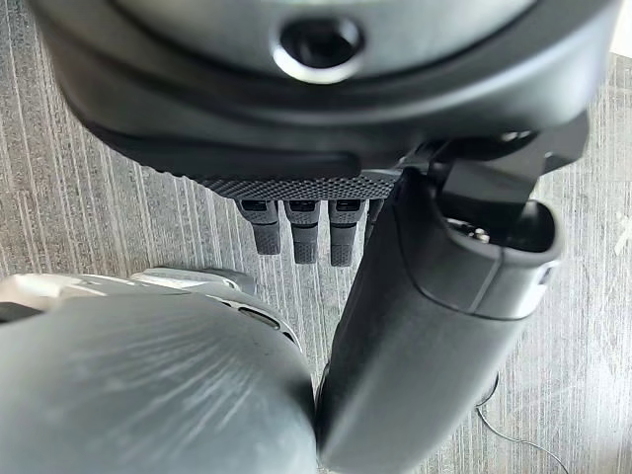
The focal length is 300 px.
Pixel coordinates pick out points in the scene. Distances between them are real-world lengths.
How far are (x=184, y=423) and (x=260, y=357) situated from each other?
0.094ft

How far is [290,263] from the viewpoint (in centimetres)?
62.4

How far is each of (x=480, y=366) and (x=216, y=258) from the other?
1.898 feet

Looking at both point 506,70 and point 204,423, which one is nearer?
point 506,70

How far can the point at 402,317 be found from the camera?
0.224 ft

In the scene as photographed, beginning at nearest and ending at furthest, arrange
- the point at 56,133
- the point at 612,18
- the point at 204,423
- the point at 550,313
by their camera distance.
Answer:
the point at 612,18, the point at 204,423, the point at 56,133, the point at 550,313

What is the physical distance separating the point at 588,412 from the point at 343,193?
1.37 metres

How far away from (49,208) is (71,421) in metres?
0.64

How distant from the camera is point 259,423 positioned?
78mm

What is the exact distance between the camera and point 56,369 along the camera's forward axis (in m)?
0.06

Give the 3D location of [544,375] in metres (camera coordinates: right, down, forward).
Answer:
(0.659, 0.388, 0.913)

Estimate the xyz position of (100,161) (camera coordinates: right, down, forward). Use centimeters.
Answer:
(-40.6, -15.5, 53.2)

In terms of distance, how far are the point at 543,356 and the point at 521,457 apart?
0.33 m

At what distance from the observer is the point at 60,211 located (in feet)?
1.72

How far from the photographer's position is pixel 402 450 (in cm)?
8.7

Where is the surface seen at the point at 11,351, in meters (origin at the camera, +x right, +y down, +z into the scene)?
(-0.072, 0.023, 0.066)

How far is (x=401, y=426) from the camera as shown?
0.08 m

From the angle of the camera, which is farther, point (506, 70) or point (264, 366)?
point (264, 366)

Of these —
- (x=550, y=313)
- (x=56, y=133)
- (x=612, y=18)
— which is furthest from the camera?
(x=550, y=313)

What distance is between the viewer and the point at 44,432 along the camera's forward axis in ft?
0.20

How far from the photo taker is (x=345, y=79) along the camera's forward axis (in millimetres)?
49

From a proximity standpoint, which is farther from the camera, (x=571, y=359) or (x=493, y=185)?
(x=571, y=359)

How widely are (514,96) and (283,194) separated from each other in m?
0.07
